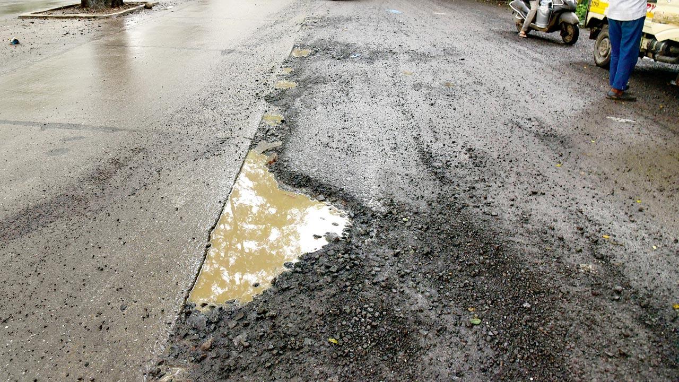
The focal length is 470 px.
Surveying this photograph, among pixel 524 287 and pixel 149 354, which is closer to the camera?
pixel 149 354

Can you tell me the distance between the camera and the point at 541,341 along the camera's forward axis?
2609mm

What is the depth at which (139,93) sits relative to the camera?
22.3 ft

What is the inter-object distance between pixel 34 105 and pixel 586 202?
22.0 feet

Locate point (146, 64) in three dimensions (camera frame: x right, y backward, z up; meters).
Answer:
(-3.39, -8.29, 2.22)

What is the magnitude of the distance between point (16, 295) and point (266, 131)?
10.1 ft

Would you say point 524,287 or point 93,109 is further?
point 93,109

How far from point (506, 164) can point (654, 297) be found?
2.03m

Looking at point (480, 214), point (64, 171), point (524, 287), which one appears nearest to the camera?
point (524, 287)

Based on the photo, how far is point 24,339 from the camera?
2639mm

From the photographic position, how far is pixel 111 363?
8.15 ft

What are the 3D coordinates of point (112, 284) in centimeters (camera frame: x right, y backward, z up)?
(-148, -306, -61)

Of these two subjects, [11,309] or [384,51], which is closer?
[11,309]

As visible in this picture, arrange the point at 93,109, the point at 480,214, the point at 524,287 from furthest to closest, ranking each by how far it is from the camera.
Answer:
the point at 93,109, the point at 480,214, the point at 524,287

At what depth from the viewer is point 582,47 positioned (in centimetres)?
1003

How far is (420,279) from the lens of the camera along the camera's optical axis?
3.08 m

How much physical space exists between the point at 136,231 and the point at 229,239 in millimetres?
719

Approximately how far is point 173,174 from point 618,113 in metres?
5.57

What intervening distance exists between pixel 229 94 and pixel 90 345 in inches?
187

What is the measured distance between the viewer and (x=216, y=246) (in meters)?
3.51

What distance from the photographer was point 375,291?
117 inches

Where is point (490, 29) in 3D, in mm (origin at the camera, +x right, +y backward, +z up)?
(3708, -11570, 3955)

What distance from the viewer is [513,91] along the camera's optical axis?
22.8 feet
